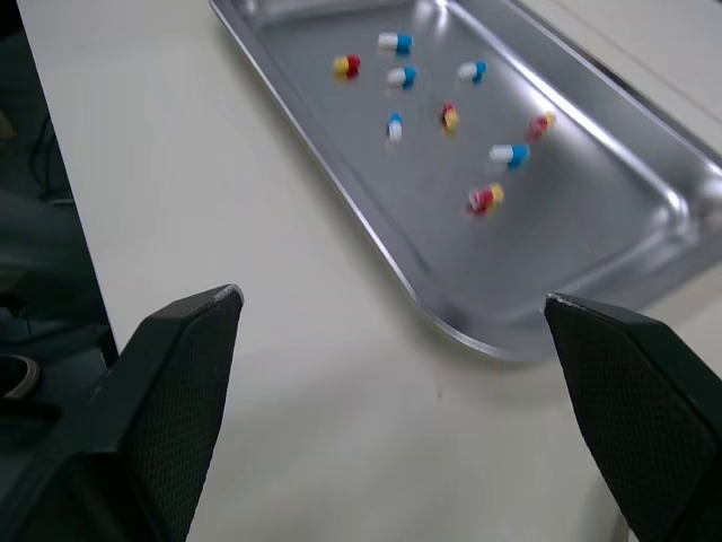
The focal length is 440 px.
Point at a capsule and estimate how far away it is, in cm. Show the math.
Location: (389, 42)
Endpoints: (378, 43), (412, 43)
Size in pixels = 412 - 378 = 34 px
Real size ≈ 2.3 cm
Depth = focal length * real size / size in pixels = 440 * 2.3 / 34 = 29.8 cm
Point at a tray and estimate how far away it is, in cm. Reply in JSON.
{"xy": [607, 217], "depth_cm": 23.4}
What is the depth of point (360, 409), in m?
0.162
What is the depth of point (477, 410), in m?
0.166
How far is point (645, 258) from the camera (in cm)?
21.9
